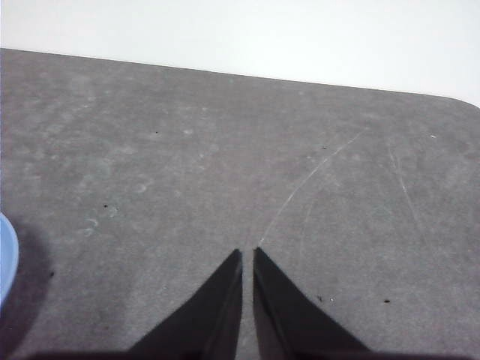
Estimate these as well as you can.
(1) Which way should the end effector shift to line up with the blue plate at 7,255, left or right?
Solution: left
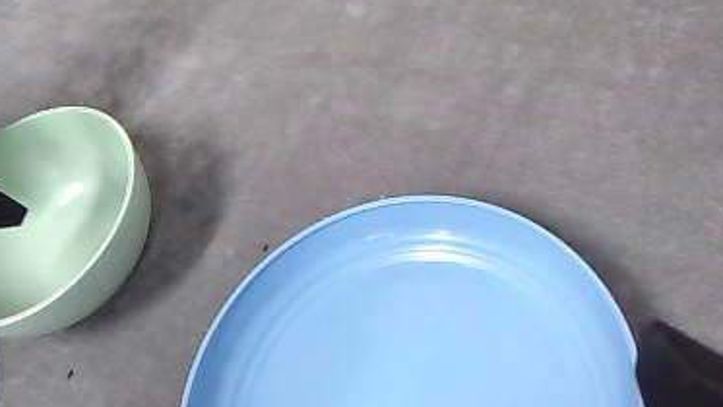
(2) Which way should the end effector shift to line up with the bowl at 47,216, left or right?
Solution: left
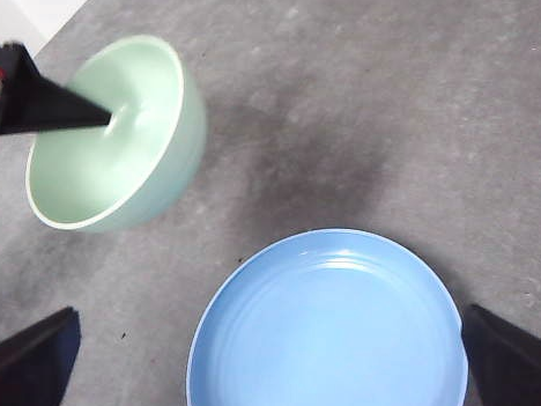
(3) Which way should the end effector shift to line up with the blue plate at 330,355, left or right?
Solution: right
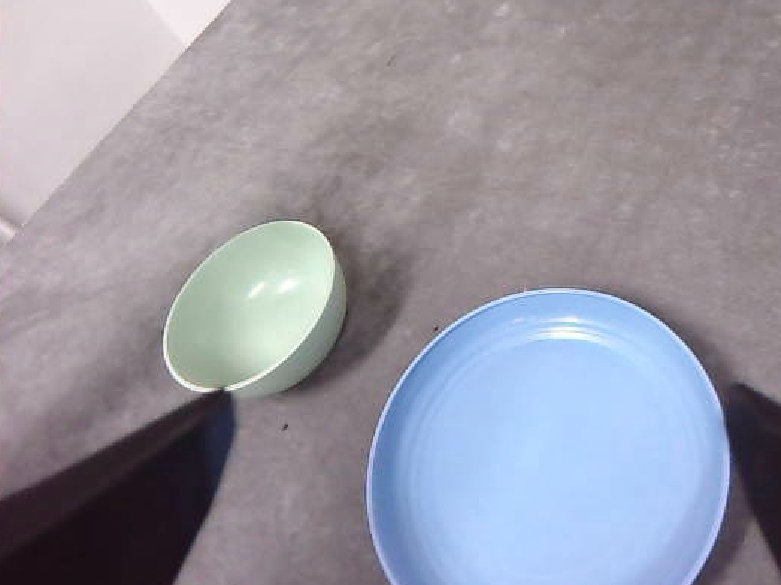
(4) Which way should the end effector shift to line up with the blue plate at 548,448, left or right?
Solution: right
